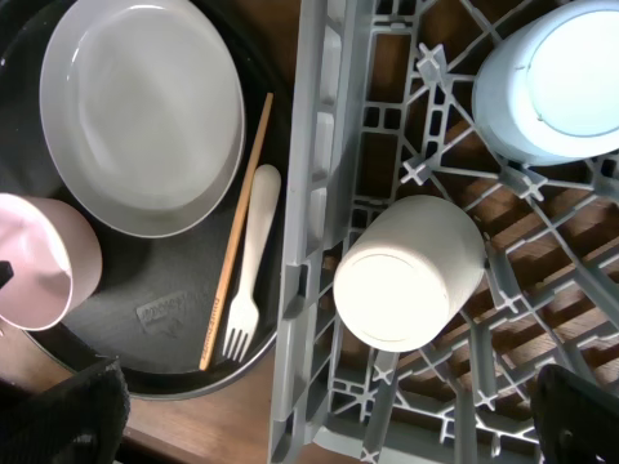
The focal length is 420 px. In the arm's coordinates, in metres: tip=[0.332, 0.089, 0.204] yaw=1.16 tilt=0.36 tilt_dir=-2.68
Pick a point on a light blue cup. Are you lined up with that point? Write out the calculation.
Light blue cup: at (586, 77)
Spot straight below the gripper: (388, 264)
Error right in the image ≈ 0.070 m
Error up in the image ≈ 0.079 m
Image right, in the arm's axes = (cos(yaw), sin(yaw)) = (cos(1.16), sin(1.16)) = (0.399, 0.917)
Image up, in the arm's axes = (-sin(yaw), cos(yaw)) = (-0.917, 0.399)
Move = error right × image right + error up × image up = 0.070 × (0.399, 0.917) + 0.079 × (-0.917, 0.399) = (-0.045, 0.096) m
New position = tip + move = (0.332, 0.089) + (-0.045, 0.096) = (0.287, 0.185) m
Distance to move = √((-0.045)² + 0.096²) = 0.106 m
Lined up (within 0.02 m)? 0.106 ≥ 0.02, so no
